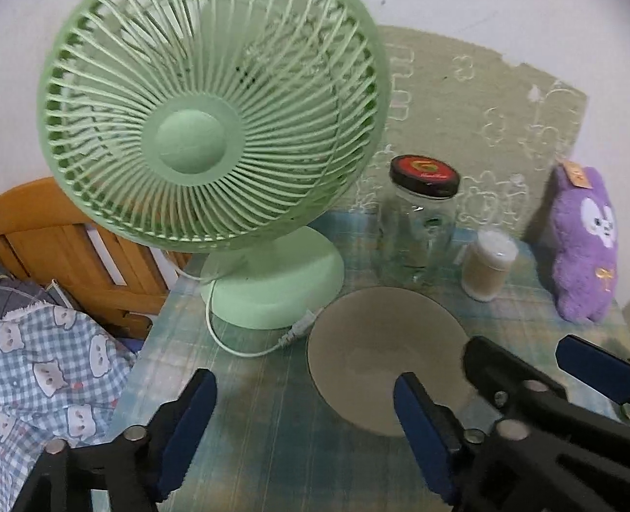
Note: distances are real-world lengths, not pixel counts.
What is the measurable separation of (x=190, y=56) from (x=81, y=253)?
1.987 ft

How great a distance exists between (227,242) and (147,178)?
2.82 inches

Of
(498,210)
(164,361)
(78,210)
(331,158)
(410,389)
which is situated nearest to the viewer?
(410,389)

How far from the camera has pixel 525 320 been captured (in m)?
0.295

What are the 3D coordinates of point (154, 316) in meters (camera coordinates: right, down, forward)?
(-0.404, 0.143, 0.667)

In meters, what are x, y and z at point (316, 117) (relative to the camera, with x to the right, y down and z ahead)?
(0.001, -0.069, 0.137)

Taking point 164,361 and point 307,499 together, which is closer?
point 307,499

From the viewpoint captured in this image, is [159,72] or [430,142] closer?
[159,72]

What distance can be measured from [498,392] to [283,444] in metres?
0.190

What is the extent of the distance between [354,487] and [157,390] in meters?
0.198

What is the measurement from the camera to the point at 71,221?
444mm

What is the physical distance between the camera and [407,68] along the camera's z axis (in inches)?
11.38

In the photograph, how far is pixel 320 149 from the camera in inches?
5.99

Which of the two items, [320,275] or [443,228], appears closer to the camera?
[443,228]

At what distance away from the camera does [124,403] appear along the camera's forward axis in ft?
0.721

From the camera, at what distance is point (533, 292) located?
0.329 meters

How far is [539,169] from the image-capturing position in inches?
12.89

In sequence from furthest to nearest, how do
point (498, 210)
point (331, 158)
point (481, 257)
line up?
point (498, 210)
point (481, 257)
point (331, 158)

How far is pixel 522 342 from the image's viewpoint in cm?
27.2

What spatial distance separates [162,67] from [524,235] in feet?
1.654

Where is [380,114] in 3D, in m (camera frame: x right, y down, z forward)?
(0.039, -0.085, 0.161)

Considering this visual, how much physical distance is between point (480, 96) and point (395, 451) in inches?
15.50

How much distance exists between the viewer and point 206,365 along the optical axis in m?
0.259
